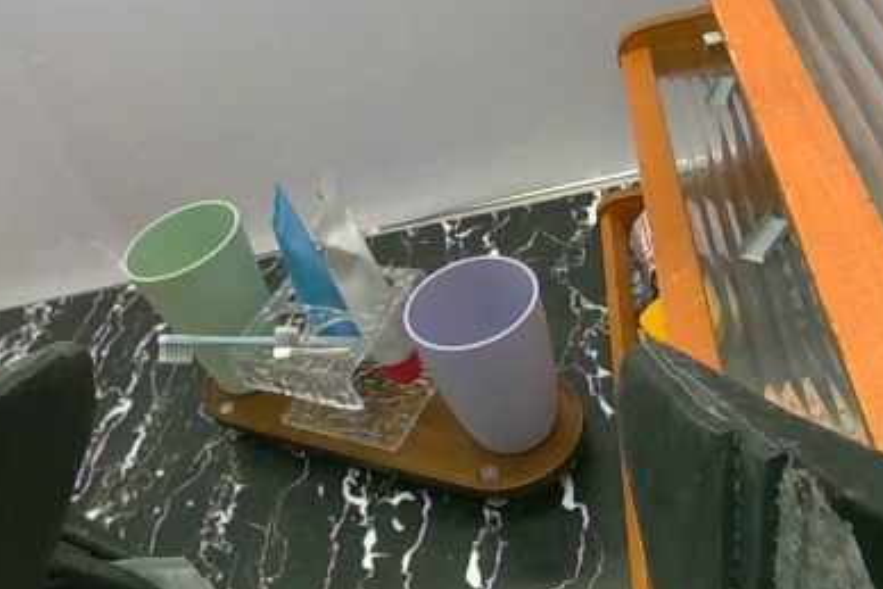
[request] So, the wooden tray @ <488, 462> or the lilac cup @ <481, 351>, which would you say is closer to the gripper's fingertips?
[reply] lilac cup
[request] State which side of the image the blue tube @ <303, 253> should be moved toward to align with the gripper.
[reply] right
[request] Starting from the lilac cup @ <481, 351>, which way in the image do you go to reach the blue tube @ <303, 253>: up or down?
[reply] up
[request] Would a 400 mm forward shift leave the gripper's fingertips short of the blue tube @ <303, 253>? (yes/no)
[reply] No.
